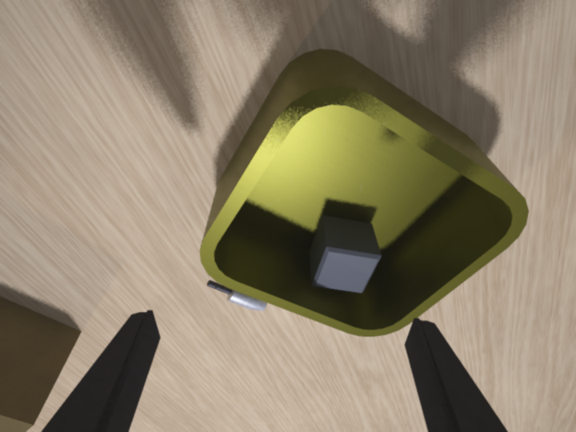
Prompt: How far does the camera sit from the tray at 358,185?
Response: 16 cm

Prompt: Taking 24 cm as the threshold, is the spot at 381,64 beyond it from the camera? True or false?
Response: false

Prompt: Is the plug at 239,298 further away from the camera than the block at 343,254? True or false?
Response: true

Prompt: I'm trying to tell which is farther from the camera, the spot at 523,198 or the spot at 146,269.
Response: the spot at 146,269

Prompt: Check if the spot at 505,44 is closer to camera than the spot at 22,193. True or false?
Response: true

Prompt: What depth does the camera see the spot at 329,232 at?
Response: 16 cm

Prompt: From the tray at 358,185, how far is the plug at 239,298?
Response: 9 cm

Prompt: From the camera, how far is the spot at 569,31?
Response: 13 cm

